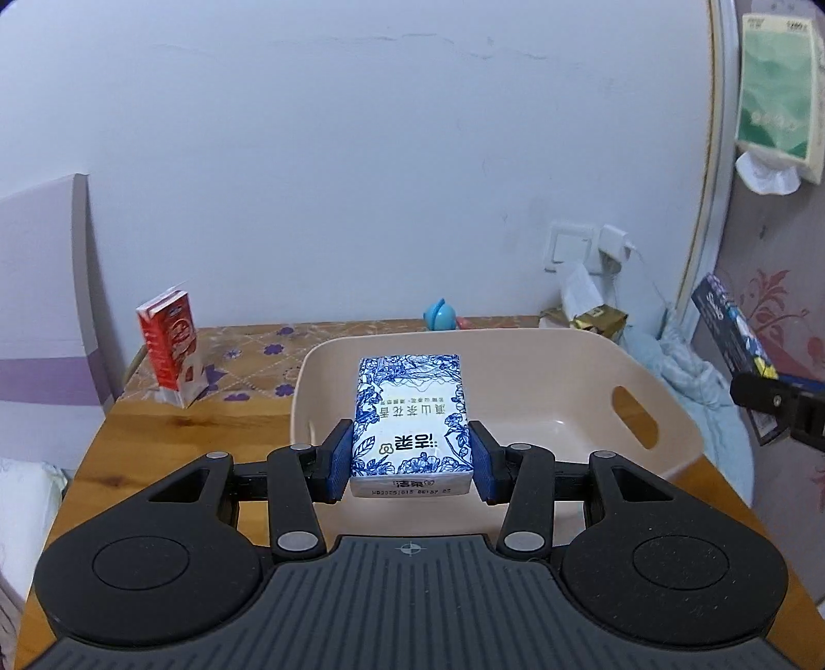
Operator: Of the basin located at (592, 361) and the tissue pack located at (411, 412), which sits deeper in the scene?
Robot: basin
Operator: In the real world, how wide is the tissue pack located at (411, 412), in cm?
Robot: 4.1
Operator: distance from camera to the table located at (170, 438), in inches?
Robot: 13.8
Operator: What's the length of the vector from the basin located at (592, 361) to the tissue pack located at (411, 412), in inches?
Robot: 11.5
